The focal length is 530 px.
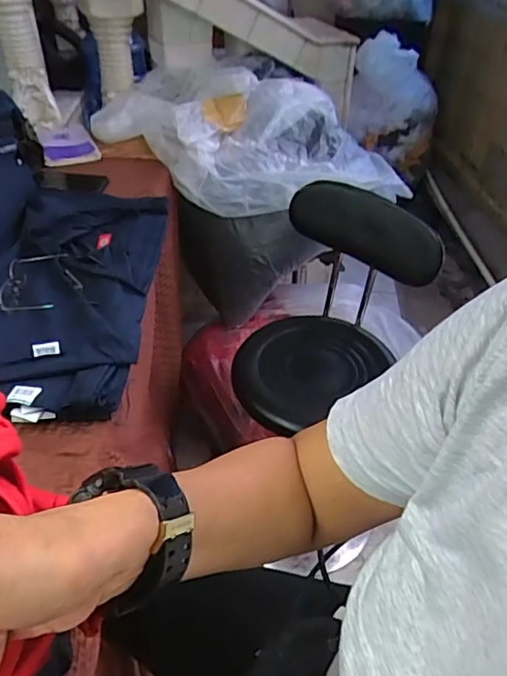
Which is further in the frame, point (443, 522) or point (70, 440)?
point (70, 440)

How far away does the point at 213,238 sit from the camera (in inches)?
54.35

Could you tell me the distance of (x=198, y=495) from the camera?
0.986 ft

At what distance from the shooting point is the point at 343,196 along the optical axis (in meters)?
1.085

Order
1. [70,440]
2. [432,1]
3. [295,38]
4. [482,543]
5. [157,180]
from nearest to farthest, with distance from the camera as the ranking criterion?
[482,543]
[70,440]
[157,180]
[295,38]
[432,1]

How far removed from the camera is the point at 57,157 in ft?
3.910

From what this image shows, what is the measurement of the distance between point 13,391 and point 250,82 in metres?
0.990

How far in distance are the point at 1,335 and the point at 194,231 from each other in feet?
2.259

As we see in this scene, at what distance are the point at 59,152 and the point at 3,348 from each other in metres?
0.661

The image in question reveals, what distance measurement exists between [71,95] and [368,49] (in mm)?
1251

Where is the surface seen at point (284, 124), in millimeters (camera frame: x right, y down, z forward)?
(74, -517, 1289)

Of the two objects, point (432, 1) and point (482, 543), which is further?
point (432, 1)

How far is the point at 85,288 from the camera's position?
2.768 feet

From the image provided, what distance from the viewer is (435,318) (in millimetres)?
1993

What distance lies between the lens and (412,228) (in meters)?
1.050

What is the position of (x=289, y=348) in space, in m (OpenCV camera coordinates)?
(0.073, 0.022, 1.070)

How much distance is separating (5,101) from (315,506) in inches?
44.18

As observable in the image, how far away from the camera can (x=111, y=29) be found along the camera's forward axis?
1.330 meters

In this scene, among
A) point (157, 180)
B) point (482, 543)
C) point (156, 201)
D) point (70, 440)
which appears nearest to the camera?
point (482, 543)

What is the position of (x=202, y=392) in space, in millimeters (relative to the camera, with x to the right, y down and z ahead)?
(-125, 134, 1298)

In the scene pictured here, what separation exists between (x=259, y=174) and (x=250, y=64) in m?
0.391

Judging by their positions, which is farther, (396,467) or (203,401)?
(203,401)

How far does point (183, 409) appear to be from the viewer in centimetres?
130.8
